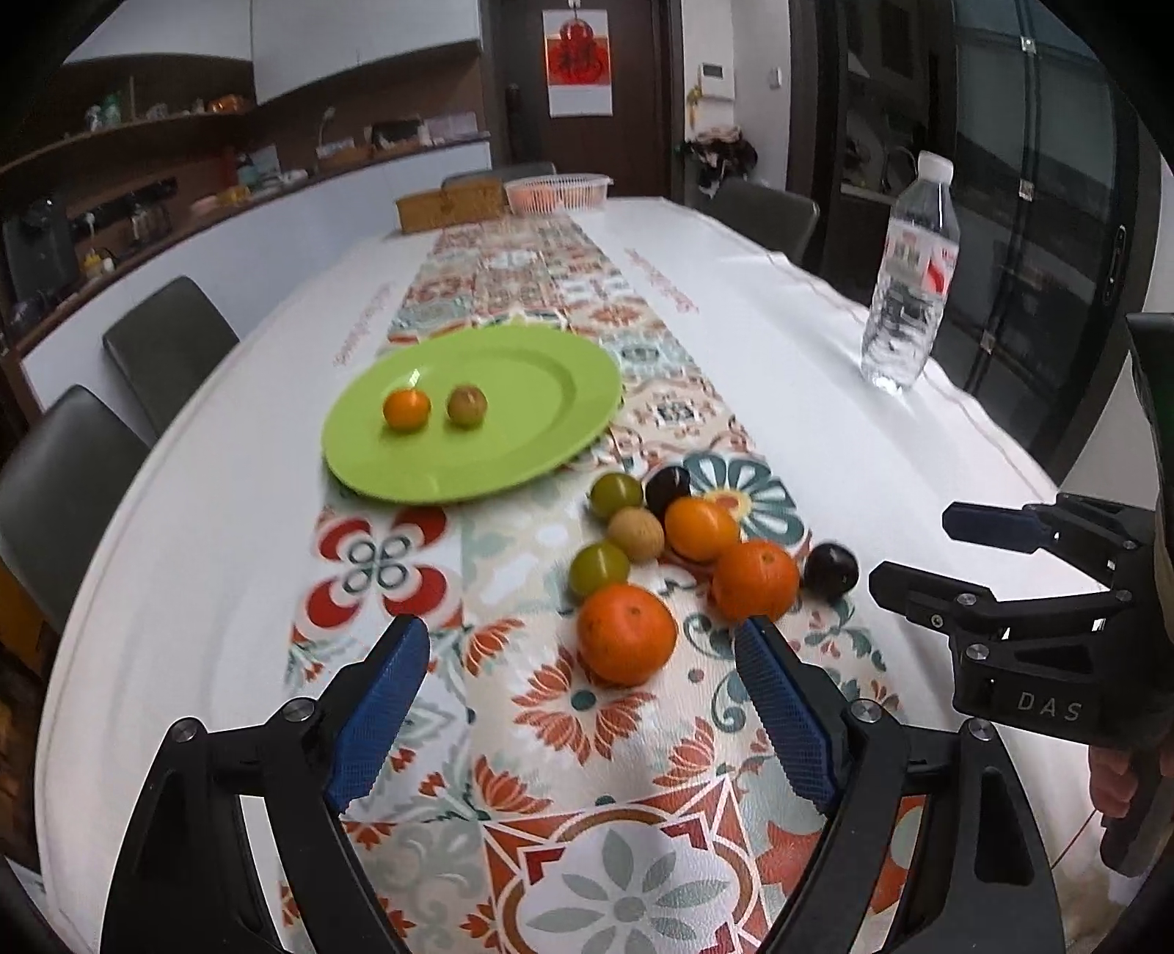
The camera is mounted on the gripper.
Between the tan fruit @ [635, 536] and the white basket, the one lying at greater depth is the white basket.
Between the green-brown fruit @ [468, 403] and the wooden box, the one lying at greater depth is the wooden box.
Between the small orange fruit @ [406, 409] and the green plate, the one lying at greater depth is the green plate.
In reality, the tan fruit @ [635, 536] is 3 cm wide.
